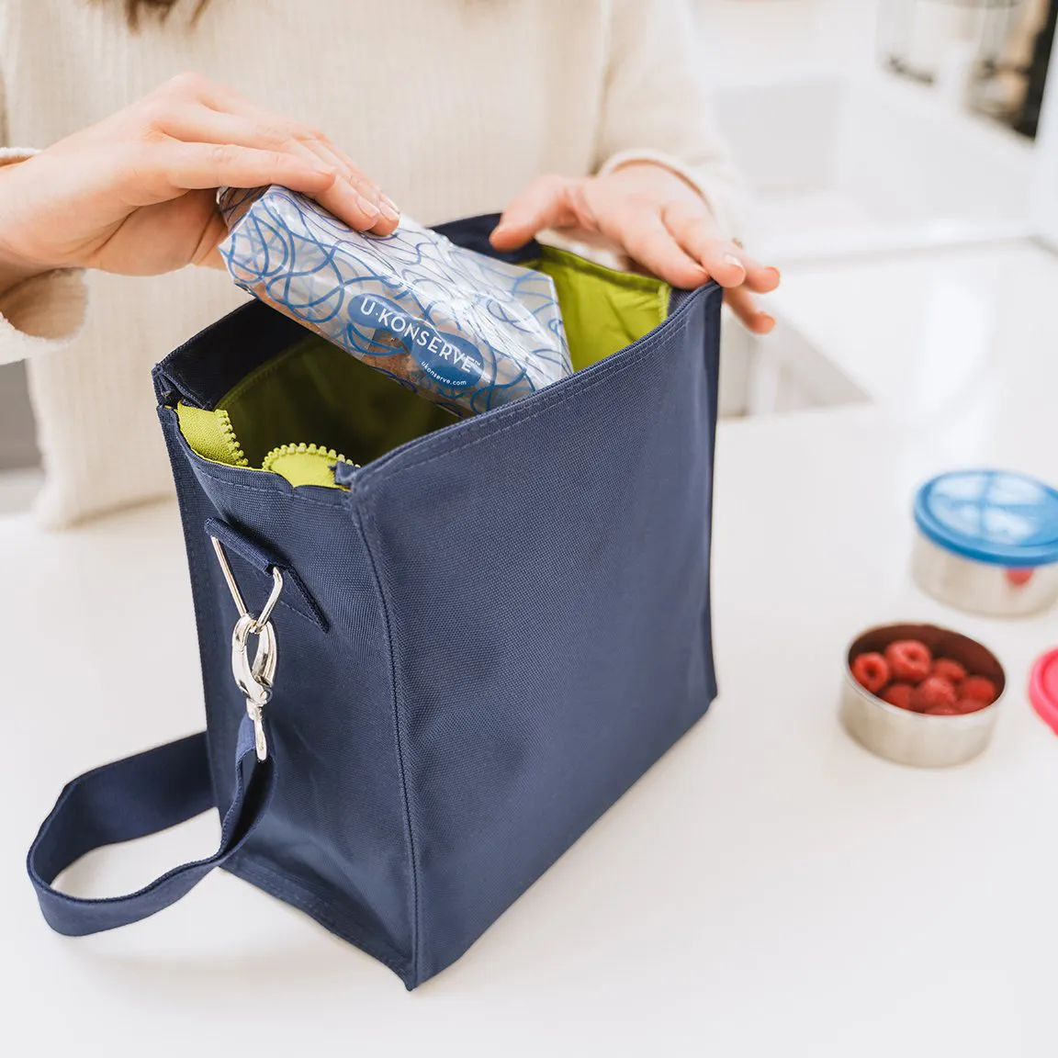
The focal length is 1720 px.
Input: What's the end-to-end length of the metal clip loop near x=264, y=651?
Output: 10.2 cm.
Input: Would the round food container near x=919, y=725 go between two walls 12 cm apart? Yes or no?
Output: Yes.
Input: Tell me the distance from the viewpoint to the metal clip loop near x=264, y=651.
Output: 77.2 cm.
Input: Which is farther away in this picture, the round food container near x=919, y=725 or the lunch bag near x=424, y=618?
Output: The round food container.
